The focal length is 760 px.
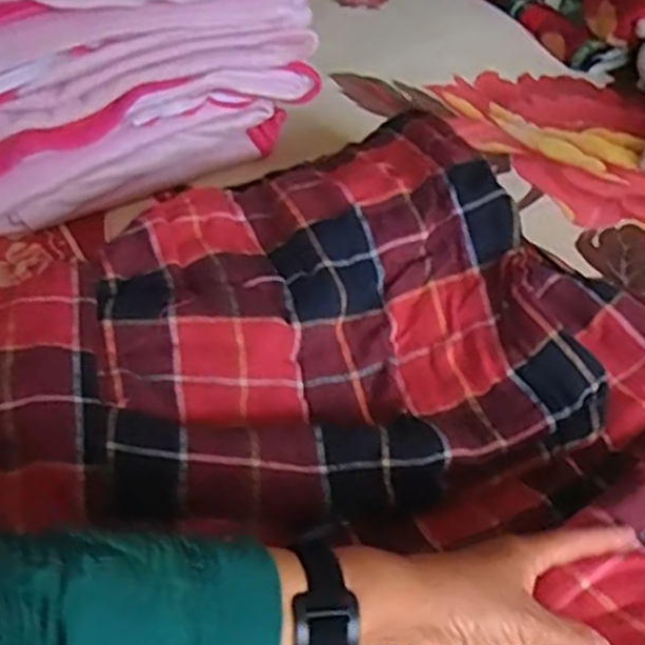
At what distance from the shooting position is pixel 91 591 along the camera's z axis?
32.8cm

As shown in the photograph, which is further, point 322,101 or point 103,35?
point 322,101

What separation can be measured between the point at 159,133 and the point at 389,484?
458 millimetres

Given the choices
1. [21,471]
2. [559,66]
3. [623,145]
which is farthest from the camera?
[559,66]

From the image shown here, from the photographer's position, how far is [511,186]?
90.2 centimetres

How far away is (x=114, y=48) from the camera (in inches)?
28.50

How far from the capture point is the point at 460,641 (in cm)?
41.5

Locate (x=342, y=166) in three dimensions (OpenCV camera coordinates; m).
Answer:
(0.018, -0.153, 0.756)

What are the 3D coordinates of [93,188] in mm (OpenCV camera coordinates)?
(-243, -141, 793)

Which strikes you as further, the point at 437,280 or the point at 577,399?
the point at 437,280

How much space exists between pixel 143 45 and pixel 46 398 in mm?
384

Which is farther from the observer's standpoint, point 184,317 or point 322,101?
point 322,101

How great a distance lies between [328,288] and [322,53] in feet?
1.835

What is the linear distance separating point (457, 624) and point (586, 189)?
2.077ft

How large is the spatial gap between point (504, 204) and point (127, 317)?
0.331 meters

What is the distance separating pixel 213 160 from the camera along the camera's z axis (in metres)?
0.860

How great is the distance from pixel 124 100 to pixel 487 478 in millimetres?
496

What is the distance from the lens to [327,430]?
558mm

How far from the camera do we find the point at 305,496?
1.752ft

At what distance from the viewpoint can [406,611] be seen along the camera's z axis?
0.400 m

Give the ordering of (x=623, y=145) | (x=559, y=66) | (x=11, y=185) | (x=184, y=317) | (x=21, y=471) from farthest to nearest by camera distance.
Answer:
(x=559, y=66)
(x=623, y=145)
(x=11, y=185)
(x=184, y=317)
(x=21, y=471)

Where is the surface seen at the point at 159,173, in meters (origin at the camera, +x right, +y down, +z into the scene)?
(-0.181, -0.164, 0.830)

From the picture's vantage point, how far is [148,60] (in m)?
0.742
